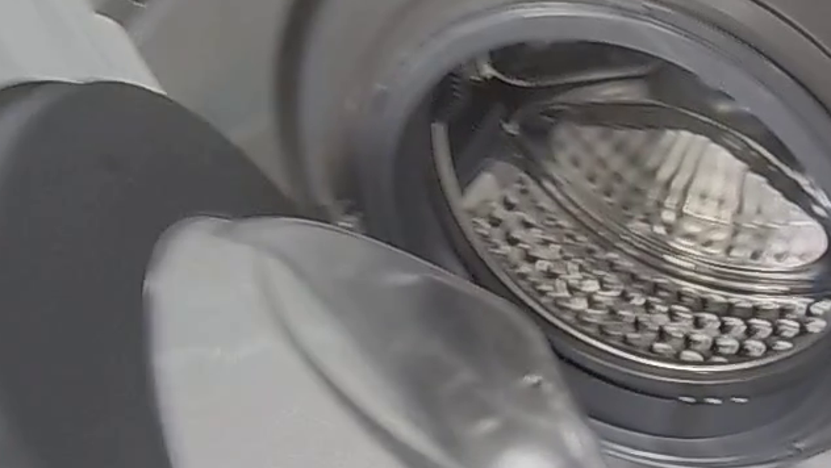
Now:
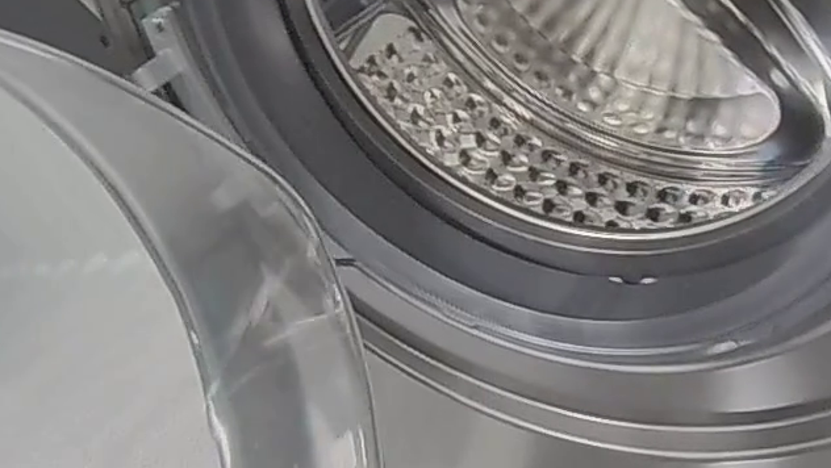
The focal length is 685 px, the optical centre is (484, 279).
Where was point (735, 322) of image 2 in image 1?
[778, 439]
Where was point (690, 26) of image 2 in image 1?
[747, 171]
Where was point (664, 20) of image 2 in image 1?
[725, 172]
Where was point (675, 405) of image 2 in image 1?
out of view
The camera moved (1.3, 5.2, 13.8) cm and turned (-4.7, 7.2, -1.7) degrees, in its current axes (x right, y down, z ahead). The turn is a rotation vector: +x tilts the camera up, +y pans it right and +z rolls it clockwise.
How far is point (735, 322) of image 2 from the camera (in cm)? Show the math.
In image 1: (778, 439)
Lens distortion: too large to triangulate
Estimated depth ≈ 28.2 cm
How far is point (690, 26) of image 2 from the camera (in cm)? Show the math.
In image 1: (747, 171)
Lens distortion: too large to triangulate
Estimated depth ≈ 49.3 cm
